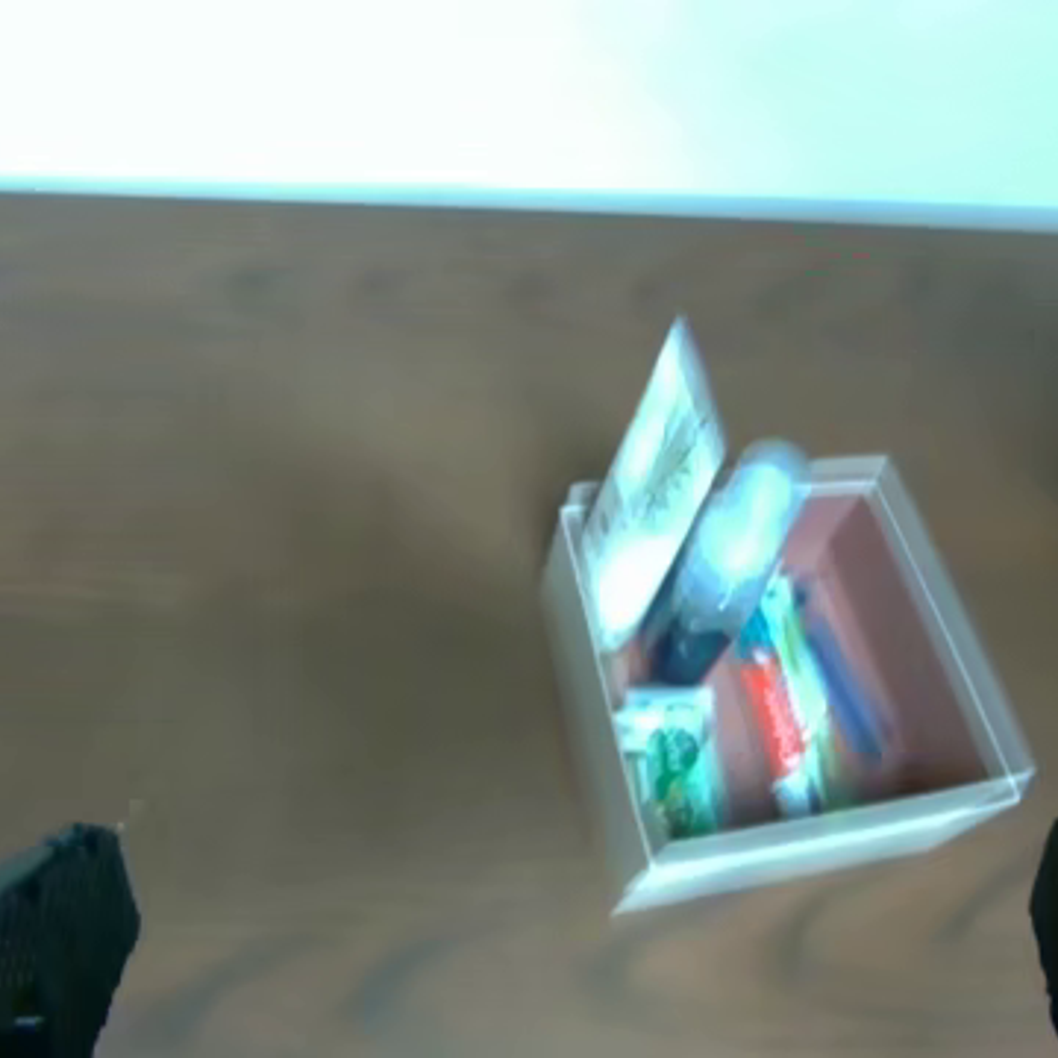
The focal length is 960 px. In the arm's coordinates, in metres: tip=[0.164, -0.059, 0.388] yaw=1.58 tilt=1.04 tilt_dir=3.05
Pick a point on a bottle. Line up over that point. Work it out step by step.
Bottle: pixel (733, 553)
Where the gripper would land: below the picture
Error right in the picture ~ 0.133 m
Error up in the picture ~ 0.218 m
Picture right, in the arm's axes = (cos(yaw), sin(yaw)) = (cos(1.58), sin(1.58)) = (-0.009, 1.000)
Picture up, in the arm's axes = (-sin(yaw), cos(yaw)) = (-1.000, -0.009)
Move = error right * picture right + error up * picture up = 0.133 * (-0.009, 1.000) + 0.218 * (-1.000, -0.009) = (-0.219, 0.131) m
New position = tip + move = (0.164, -0.059) + (-0.219, 0.131) = (-0.055, 0.072) m
Length of the move = sqrt((-0.219)**2 + 0.131**2) = 0.255 m
Lined up before moving (within 0.02 m)? 0.255 >= 0.02, so no
